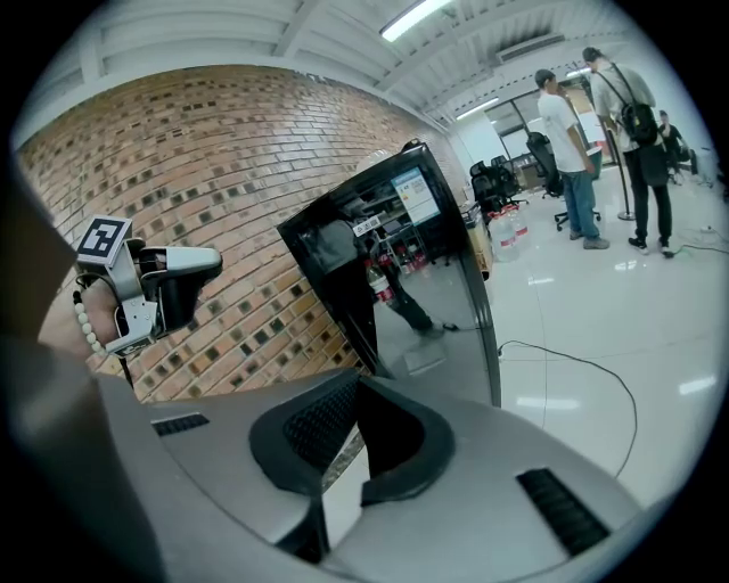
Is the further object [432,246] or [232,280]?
[232,280]

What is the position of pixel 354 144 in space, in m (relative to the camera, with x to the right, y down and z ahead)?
(-0.044, -1.045, 1.080)

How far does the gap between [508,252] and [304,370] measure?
208.0 centimetres

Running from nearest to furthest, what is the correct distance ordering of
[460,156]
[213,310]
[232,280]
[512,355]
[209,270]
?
[209,270]
[213,310]
[232,280]
[512,355]
[460,156]

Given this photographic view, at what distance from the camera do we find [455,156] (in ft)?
12.413

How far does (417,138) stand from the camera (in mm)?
2059

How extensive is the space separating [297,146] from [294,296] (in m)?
0.820

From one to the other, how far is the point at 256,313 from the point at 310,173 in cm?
74.1

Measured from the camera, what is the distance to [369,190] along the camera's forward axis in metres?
0.333

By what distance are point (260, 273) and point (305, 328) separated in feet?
0.941

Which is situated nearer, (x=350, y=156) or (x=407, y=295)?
(x=407, y=295)

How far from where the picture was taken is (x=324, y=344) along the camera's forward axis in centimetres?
73.1

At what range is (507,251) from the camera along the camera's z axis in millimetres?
1463

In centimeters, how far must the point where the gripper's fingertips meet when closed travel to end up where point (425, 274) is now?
33.4

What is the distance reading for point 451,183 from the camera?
2.672 meters

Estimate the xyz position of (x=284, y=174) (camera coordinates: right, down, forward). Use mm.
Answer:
(-368, -522, 706)

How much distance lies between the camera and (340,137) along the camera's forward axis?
99.1cm

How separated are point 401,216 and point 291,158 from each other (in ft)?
2.543

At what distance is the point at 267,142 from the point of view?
2.141ft

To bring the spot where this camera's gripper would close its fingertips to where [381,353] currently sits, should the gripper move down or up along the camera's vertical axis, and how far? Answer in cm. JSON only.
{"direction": "down", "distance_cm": 15.9}

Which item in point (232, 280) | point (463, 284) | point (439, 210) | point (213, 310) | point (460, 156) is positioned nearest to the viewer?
point (439, 210)

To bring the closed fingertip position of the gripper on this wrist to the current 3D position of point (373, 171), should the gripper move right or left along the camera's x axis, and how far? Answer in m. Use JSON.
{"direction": "right", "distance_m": 0.033}

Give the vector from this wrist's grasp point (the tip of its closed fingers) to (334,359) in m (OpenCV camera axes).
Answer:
(-0.115, 0.300, 0.644)

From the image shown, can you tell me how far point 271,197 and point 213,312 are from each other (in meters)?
0.522

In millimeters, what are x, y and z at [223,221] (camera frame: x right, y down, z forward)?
(-516, -232, 525)

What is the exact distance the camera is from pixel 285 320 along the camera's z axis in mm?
639

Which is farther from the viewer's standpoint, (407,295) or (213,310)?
(213,310)
